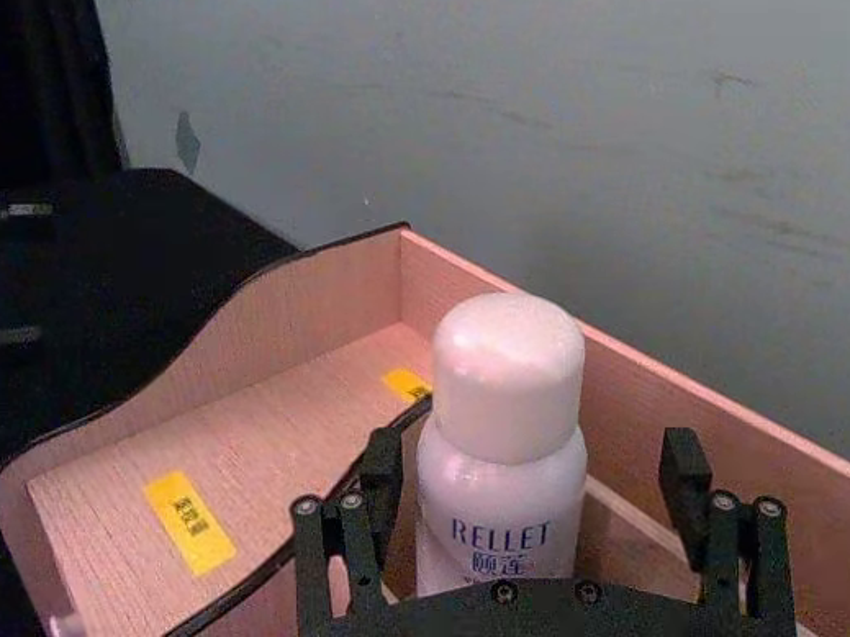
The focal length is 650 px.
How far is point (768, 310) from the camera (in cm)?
30.0
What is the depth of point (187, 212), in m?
0.664
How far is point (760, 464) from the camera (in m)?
0.206
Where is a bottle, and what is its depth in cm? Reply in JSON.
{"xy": [500, 460], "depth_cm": 14.4}
